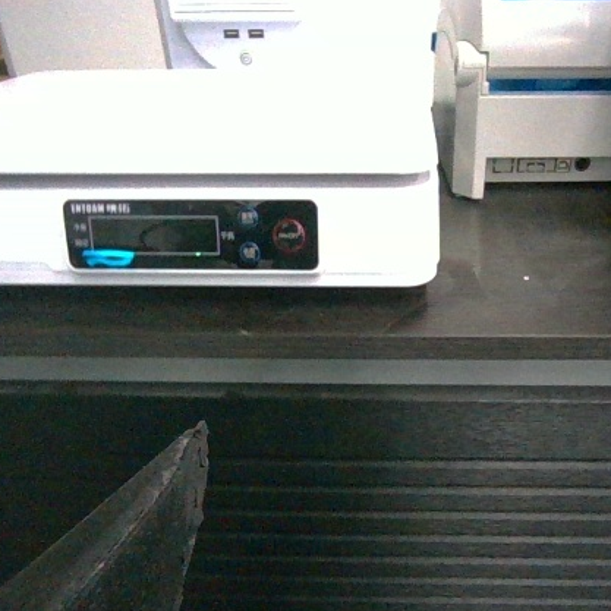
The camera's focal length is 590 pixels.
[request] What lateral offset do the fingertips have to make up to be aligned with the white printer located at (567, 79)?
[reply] Right by 4.8 in.
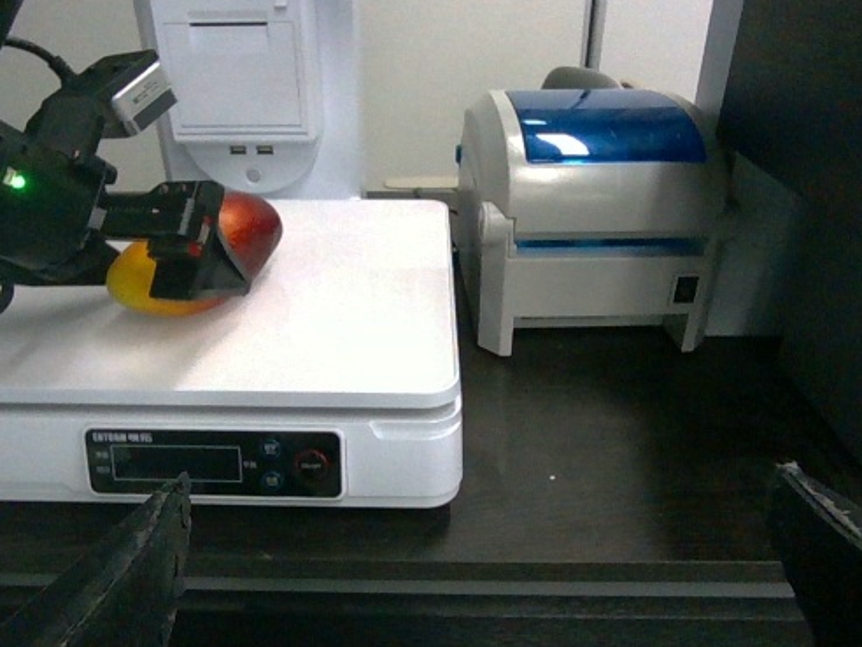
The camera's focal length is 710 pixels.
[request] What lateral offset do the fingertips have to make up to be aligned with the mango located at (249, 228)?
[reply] Left by 4.2 in.
